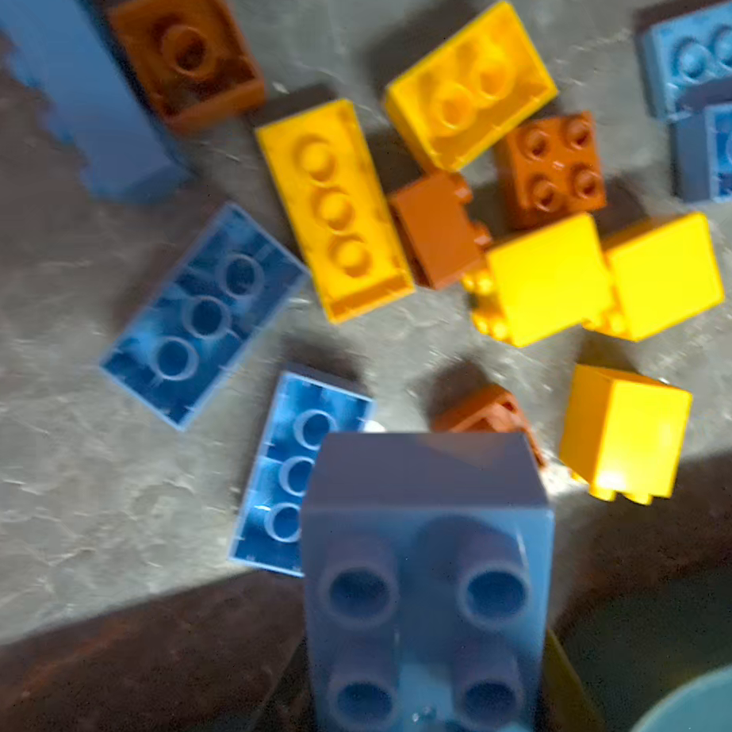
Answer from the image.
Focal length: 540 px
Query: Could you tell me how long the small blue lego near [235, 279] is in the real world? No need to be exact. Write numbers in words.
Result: six centimetres
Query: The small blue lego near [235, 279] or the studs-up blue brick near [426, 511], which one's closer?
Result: the studs-up blue brick
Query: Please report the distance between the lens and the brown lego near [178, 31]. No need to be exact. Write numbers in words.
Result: sixteen centimetres
